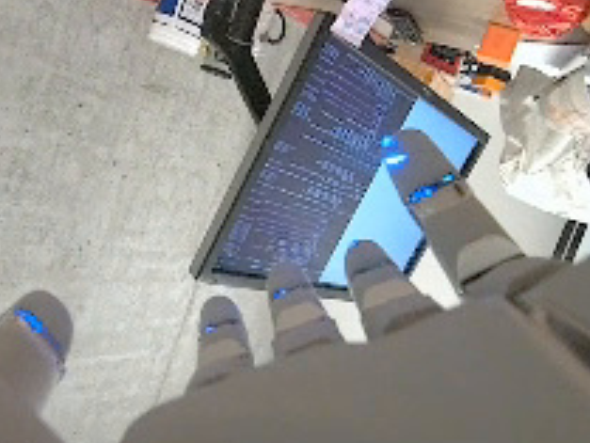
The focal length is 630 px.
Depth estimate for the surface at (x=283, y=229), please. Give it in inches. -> 37.3 inches
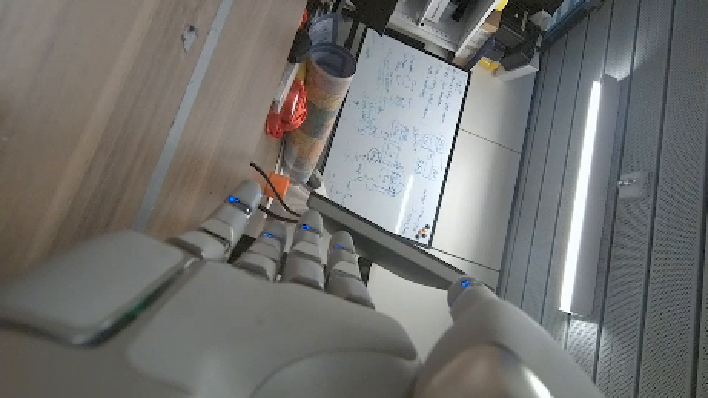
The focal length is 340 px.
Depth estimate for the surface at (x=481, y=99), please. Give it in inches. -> 100.3 inches
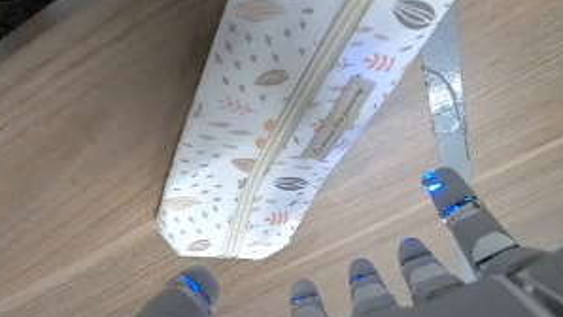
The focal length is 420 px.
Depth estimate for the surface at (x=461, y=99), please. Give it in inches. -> 9.4 inches
